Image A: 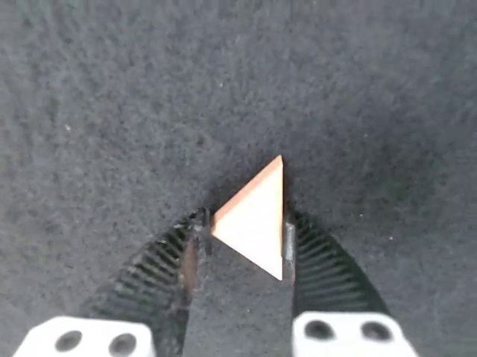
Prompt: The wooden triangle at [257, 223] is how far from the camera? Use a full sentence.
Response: The camera is separated from the wooden triangle at [257, 223] by 4.4 inches.

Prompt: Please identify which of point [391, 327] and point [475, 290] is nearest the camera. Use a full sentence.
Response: Of point [391, 327] and point [475, 290], the shallower in depth is point [391, 327].

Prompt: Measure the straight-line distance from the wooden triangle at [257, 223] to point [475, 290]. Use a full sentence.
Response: The actual distance between the wooden triangle at [257, 223] and point [475, 290] is close to 3.5 inches.

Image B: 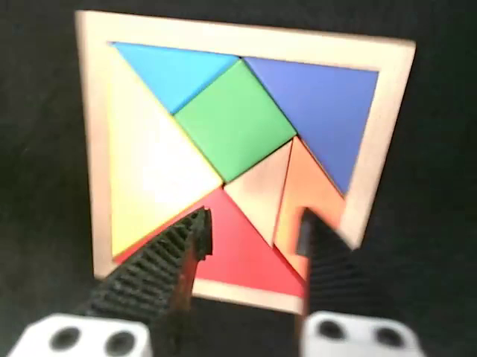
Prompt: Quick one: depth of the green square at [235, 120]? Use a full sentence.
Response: The camera sees the green square at [235, 120] at a depth of 5.5 inches.

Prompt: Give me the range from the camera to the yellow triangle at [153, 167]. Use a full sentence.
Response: Looking through the camera, the yellow triangle at [153, 167] is about 6.0 inches away.

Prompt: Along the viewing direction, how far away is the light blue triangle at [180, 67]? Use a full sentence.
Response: In this image, the depth of the light blue triangle at [180, 67] is roughly 5.4 inches.

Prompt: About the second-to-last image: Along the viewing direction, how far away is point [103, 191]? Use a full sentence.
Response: Looking through the camera, point [103, 191] is about 4.5 inches away.

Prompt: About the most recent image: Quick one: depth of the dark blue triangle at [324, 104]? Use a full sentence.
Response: From where the picture was taken, the dark blue triangle at [324, 104] is about 5.3 inches away.

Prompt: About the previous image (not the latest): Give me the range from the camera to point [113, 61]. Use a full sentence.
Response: The scene depth at point [113, 61] is 3.6 inches.

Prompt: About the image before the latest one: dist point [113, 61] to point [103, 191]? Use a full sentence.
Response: The actual distance between point [113, 61] and point [103, 191] is close to 1.7 inches.

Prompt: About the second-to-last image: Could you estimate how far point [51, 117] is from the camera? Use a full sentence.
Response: Along the camera's viewing axis, point [51, 117] is 4.0 inches out.

